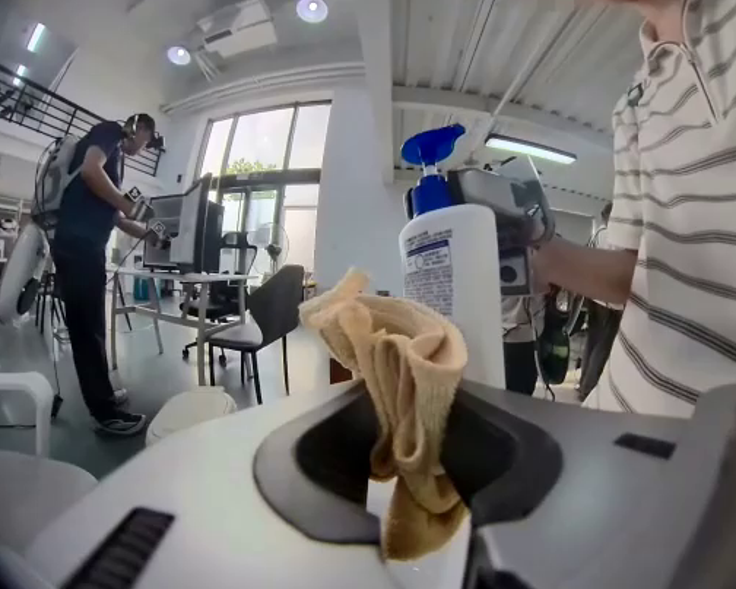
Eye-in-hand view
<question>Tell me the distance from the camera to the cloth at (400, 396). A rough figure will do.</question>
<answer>0.1 meters</answer>
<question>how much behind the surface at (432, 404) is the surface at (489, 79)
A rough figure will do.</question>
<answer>1.2 meters</answer>
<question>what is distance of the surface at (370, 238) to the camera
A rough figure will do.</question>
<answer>3.7 meters</answer>
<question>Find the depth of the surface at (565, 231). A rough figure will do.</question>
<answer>3.2 meters</answer>
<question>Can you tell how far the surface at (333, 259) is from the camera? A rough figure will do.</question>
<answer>3.9 meters</answer>
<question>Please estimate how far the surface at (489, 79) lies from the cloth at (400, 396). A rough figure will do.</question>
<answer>2.5 meters</answer>
